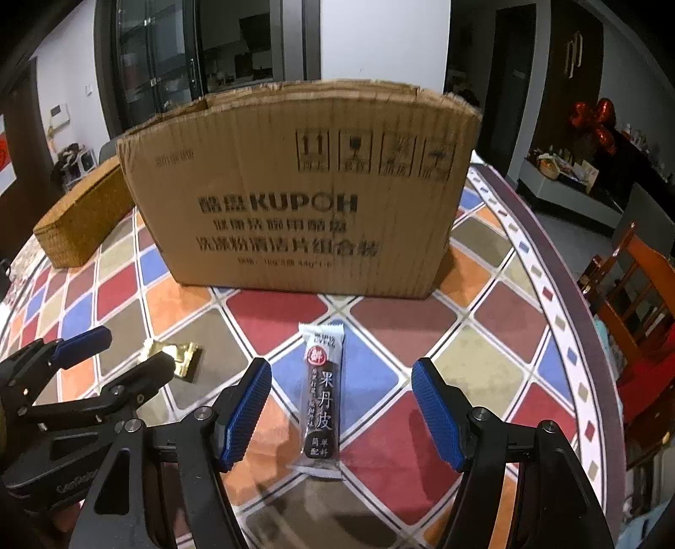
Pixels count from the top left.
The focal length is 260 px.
| range to pixel x=393, y=293 (inches) | 8.0 |
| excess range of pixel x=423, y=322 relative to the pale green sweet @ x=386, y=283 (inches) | pale green sweet not found |
| box pixel | x=304, y=190 |
| pixel x=498, y=243 depth value (inches) | 10.4 |
